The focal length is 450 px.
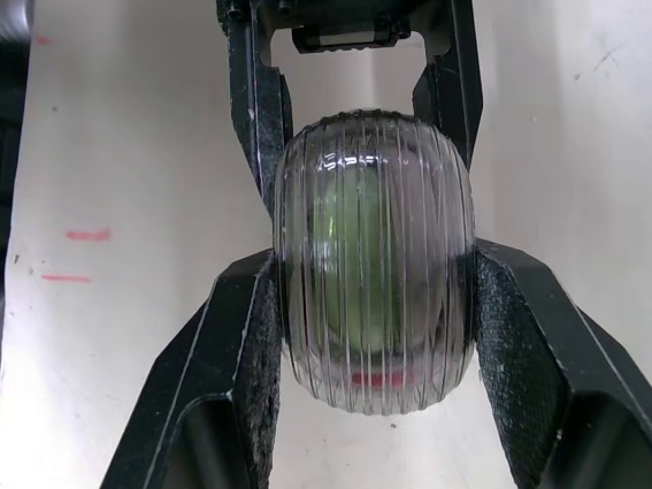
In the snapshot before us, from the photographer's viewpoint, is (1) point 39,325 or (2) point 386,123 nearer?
(2) point 386,123

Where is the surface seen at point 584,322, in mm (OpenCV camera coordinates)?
(37, 11, 65)

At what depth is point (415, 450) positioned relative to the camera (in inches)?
7.42

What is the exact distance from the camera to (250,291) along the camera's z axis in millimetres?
76

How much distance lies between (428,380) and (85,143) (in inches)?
7.35

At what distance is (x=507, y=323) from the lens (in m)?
0.074

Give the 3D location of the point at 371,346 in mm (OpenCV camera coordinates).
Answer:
(9, 19, 86)

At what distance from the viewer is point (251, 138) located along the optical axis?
0.380 feet

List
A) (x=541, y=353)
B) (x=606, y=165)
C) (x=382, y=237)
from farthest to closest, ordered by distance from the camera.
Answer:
(x=606, y=165)
(x=382, y=237)
(x=541, y=353)

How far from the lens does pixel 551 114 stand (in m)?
0.182

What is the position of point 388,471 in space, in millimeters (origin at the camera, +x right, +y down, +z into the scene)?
(26, 94, 189)

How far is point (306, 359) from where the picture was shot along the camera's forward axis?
0.305ft

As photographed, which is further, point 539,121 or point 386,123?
point 539,121

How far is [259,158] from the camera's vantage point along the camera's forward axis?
115 mm

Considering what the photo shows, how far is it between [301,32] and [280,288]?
0.288 feet

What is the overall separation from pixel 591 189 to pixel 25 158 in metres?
0.247

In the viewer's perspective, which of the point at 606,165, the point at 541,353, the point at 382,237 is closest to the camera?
the point at 541,353

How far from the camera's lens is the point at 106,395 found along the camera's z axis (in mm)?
200

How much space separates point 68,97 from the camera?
0.669ft

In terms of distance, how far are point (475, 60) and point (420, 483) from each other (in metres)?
0.164

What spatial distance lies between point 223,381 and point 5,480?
0.209m

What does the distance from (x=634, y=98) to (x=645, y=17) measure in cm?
3.3

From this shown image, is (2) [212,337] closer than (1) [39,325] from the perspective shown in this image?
Yes
